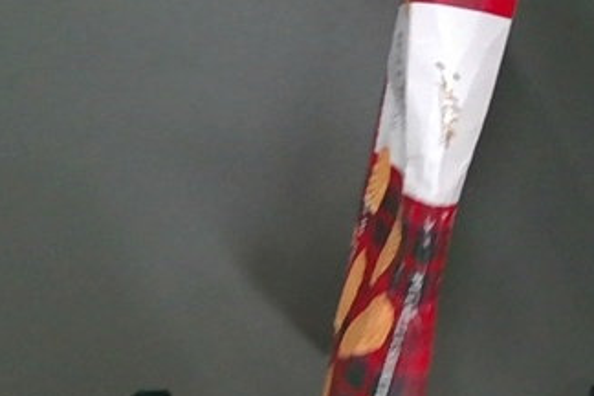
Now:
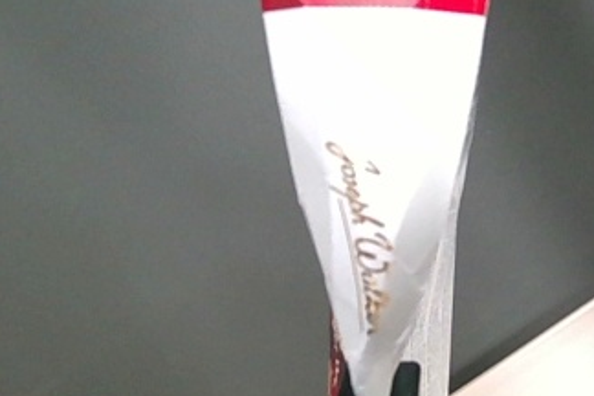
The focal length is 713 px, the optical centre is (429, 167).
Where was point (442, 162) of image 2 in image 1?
moved
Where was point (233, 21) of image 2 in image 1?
[118, 6]
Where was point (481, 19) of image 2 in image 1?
moved
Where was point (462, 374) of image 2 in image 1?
out of view
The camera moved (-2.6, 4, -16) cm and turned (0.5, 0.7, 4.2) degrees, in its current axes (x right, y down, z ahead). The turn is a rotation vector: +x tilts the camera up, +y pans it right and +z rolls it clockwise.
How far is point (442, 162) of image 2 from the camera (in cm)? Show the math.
In image 1: it moved, so can't triangulate
Depth by eye ~ 12.4 cm
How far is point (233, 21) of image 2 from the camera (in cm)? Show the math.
In image 1: (118, 6)
Lens distortion: small
Without the rotation = (118, 6) rotated by (-0.5, -0.7, -4.2) degrees = (97, 35)
Shift in x = 97 - 233 = -136 px
Pixels from centre = 97 - 429 = -332 px
Depth = (focal length * move right - pixels from centre * move ahead) / shift = (713 * (-2.6) - (-332) * (-16)) / (-136) = (-1853.8 - 5312) / (-136) = -7165.8 / (-136) = 52.7 cm
